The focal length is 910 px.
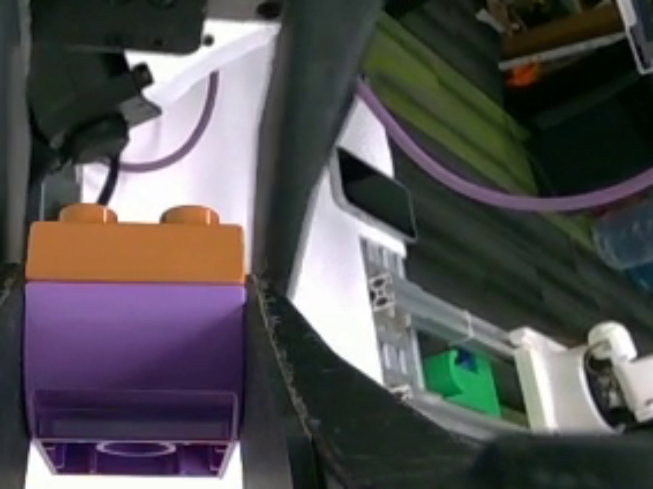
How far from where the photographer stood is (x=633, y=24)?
0.795 metres

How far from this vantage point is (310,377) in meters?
0.100

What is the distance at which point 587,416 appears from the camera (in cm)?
109.7

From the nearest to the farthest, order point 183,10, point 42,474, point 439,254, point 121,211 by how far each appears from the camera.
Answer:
point 183,10 → point 42,474 → point 121,211 → point 439,254

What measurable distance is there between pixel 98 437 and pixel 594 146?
444.6 centimetres

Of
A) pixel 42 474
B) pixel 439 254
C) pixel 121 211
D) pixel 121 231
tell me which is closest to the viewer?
pixel 121 231

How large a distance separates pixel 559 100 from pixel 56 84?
13.456 feet

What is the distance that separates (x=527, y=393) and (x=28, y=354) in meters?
1.041

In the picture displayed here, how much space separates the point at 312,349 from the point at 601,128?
4450 millimetres

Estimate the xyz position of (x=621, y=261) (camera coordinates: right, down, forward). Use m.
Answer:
(1.403, 0.076, 4.686)

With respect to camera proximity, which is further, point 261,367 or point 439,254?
point 439,254

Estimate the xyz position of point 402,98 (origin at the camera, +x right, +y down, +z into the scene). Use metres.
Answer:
(0.278, -0.558, 3.510)

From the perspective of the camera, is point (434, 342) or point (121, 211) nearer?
point (121, 211)

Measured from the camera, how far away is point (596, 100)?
430.5 centimetres

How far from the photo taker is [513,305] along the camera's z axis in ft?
12.113

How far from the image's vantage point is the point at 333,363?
105 millimetres

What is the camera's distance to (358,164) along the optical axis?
1.017 metres

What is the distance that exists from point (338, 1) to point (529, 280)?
152.77 inches

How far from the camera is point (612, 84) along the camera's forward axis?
13.957 ft

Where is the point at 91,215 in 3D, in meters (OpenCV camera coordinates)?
(-0.037, -0.004, 0.137)

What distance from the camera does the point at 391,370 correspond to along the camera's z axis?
3.072 feet

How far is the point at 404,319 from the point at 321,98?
2.695ft

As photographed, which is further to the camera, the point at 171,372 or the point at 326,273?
the point at 326,273
